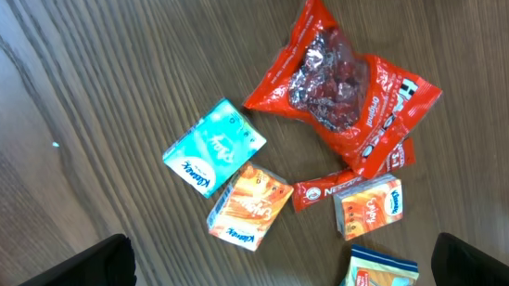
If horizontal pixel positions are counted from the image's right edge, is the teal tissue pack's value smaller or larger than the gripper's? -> larger
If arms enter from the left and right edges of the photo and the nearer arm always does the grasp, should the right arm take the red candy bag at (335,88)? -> yes
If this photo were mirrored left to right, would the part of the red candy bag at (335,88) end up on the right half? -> no
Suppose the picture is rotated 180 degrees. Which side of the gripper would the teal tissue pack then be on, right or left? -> right
